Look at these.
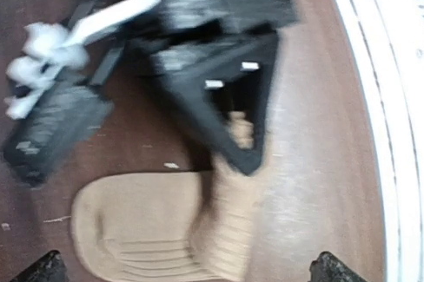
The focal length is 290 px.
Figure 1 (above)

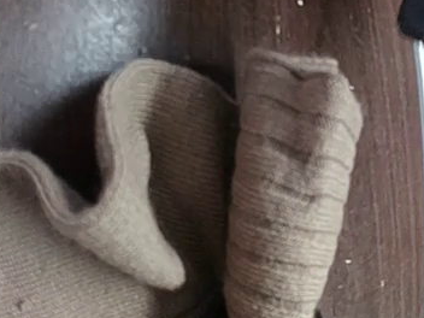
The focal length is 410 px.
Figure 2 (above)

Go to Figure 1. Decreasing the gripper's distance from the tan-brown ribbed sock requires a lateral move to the left.
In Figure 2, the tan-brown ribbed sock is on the right.
